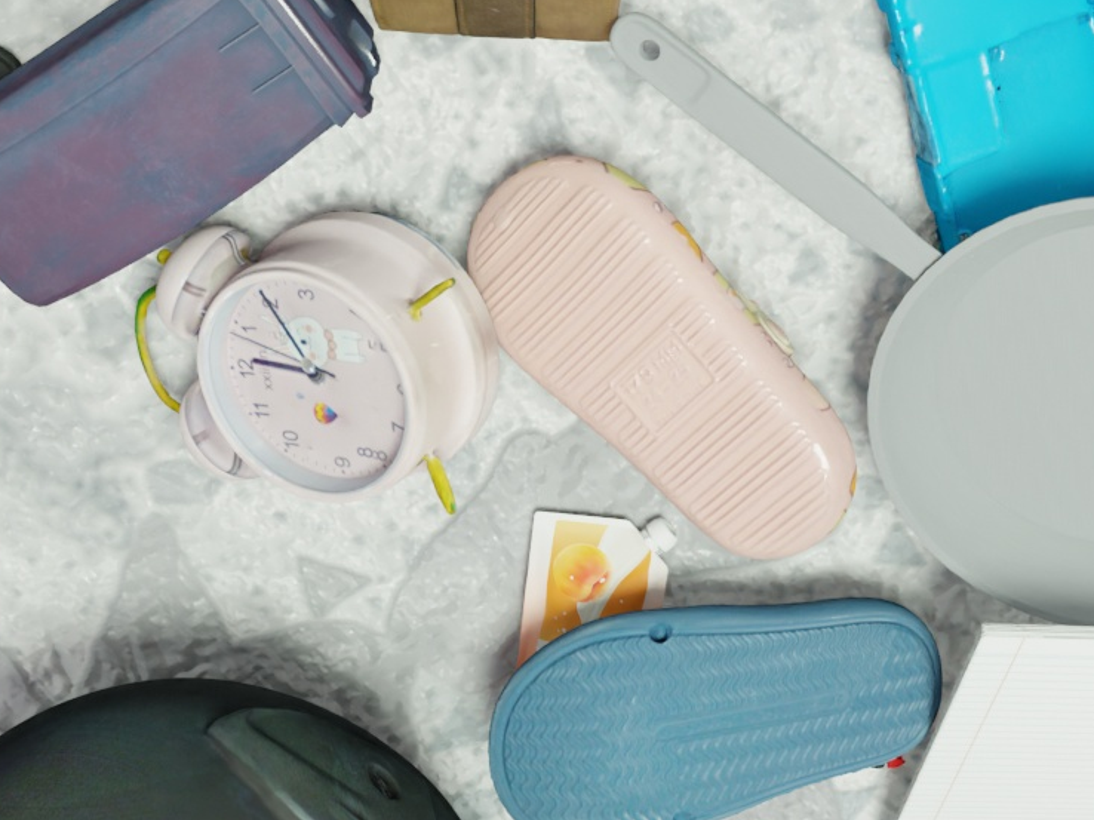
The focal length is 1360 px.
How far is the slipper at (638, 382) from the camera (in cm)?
57.3
